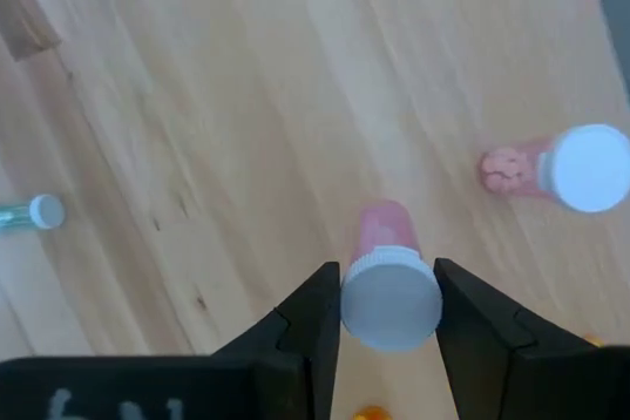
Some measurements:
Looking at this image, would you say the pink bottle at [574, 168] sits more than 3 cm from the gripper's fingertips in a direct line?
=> yes
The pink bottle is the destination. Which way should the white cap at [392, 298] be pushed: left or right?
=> right
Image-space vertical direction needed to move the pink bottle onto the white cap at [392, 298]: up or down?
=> down
